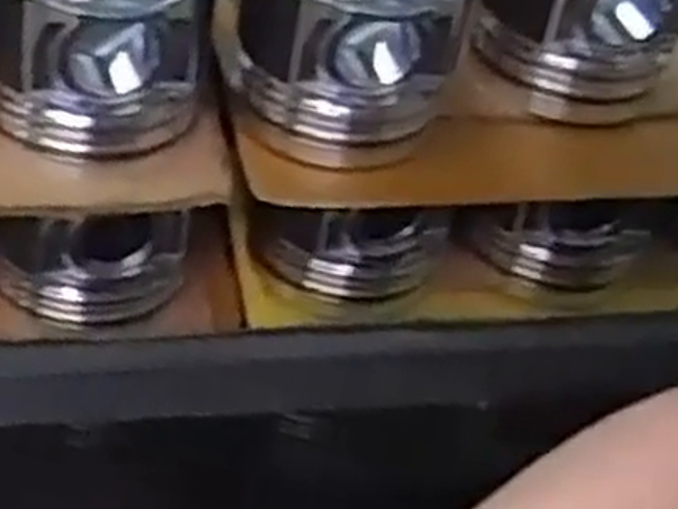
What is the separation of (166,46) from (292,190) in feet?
0.33

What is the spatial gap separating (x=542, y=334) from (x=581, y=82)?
0.14 metres

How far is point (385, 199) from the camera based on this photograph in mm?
607

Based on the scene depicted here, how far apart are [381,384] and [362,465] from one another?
19.6 centimetres

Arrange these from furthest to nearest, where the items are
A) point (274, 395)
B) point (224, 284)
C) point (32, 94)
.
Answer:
point (224, 284)
point (274, 395)
point (32, 94)

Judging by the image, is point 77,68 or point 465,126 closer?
point 77,68

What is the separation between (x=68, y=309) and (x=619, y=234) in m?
0.31

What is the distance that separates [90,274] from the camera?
619 mm

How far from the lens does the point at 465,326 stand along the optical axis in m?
0.62

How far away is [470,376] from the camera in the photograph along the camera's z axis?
0.62 metres

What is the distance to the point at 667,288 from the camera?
0.76 meters

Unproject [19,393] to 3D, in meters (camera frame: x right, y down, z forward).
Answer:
(-0.152, 0.067, 0.572)

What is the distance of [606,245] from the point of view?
2.268ft

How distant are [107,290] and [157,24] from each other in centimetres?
15.3

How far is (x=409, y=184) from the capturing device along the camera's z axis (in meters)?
0.61

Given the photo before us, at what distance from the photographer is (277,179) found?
0.61 m

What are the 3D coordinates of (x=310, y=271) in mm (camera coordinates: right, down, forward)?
(-16, 9, 665)

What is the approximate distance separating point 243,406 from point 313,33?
18.8 cm

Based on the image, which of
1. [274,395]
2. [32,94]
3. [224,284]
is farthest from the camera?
[224,284]

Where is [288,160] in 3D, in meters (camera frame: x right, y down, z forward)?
(-0.026, -0.048, 0.624)

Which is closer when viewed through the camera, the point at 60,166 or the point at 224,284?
the point at 60,166

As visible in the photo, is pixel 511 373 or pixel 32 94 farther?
pixel 511 373

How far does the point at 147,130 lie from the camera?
1.887 feet
